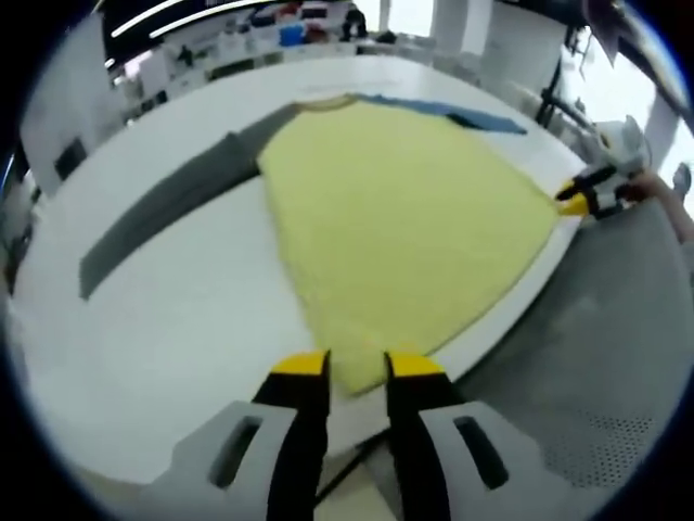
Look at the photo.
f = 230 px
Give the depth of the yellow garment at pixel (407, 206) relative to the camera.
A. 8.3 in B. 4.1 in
A
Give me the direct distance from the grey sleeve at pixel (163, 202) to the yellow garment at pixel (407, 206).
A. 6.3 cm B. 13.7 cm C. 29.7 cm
C
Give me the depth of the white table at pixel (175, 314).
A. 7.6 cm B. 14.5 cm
B
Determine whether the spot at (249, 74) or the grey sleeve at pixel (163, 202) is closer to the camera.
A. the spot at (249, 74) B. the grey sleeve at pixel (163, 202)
B
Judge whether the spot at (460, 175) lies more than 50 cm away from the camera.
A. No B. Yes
A
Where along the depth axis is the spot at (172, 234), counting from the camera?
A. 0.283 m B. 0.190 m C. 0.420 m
B
